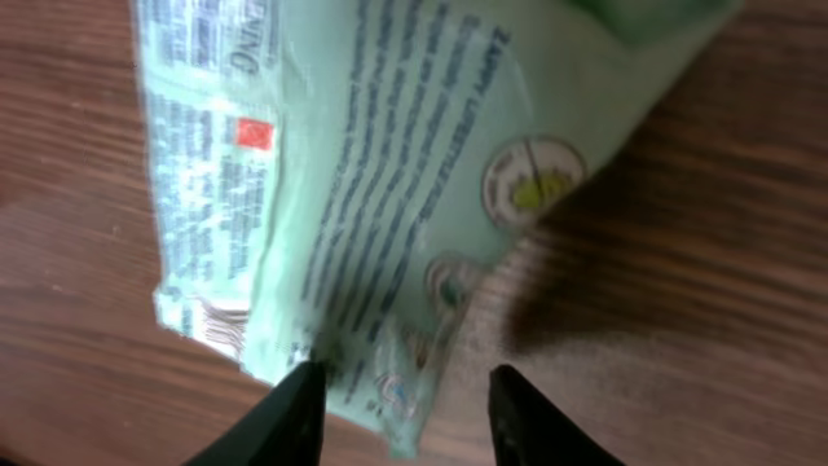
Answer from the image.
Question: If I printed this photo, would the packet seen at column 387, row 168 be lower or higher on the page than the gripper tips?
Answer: higher

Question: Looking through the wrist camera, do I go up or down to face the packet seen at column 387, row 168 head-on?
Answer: up

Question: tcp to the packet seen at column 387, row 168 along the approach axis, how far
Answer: 7 millimetres

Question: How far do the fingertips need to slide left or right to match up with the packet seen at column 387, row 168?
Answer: left by 4 millimetres

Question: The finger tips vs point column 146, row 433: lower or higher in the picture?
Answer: higher

